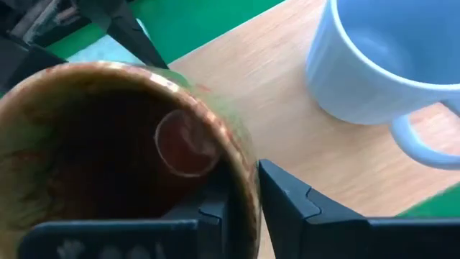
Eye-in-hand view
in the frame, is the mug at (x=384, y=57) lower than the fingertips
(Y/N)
N
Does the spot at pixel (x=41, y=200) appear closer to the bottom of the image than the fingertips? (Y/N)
Y
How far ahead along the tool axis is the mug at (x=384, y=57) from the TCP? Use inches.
Around 3.6 inches
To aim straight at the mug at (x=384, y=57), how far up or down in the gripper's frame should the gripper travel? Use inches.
Up: 1.8 inches
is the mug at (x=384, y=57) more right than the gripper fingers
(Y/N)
Y
